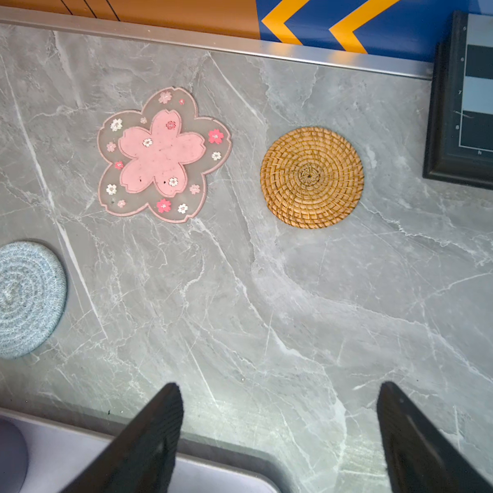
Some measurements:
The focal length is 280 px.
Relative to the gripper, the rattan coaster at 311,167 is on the right.
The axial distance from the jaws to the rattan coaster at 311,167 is 22.8 centimeters.
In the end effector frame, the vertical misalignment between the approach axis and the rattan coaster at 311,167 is 2.0 centimeters up.
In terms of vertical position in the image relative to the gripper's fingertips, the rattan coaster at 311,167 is further up.
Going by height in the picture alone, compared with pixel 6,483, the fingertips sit higher.
